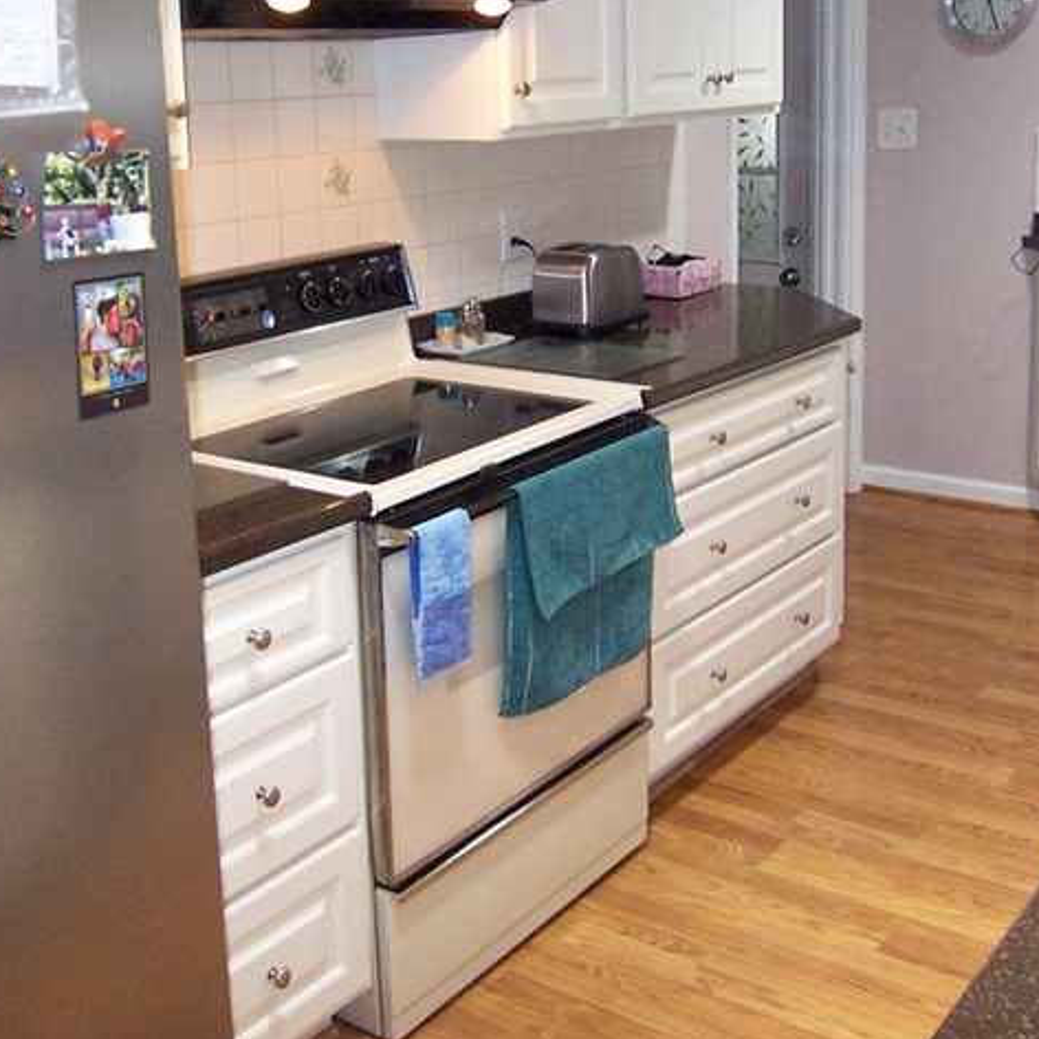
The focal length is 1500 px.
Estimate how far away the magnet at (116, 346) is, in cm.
168.0
